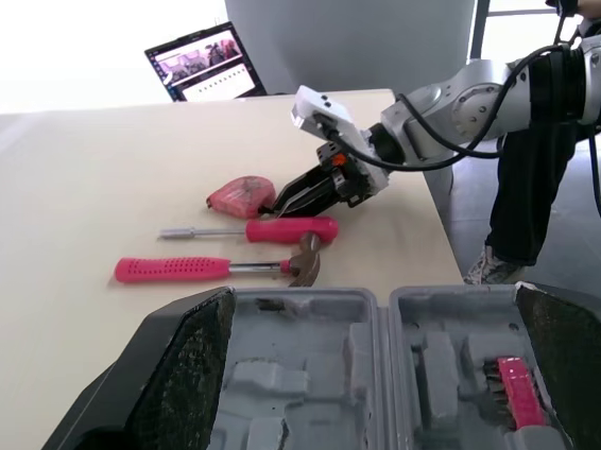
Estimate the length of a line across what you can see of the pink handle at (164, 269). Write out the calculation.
Physical span ~ 10.0 cm
Opposite edges: (115, 270), (228, 269)
Span in the image = sqrt((228 - 115)**2 + (270 - 269)**2) = 113 px
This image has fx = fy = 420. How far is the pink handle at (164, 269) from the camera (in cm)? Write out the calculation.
Distance from the camera = focal length * physical span / span in the image = 420 * 10.0 / 113 = 37.2 cm
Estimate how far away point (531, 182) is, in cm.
111.2
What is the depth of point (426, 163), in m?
0.378
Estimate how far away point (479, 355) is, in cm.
26.4
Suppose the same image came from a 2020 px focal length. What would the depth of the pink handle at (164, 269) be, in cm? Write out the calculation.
Distance from the camera = focal length * physical span / span in the image = 2020 * 10.0 / 113 = 178.8 cm
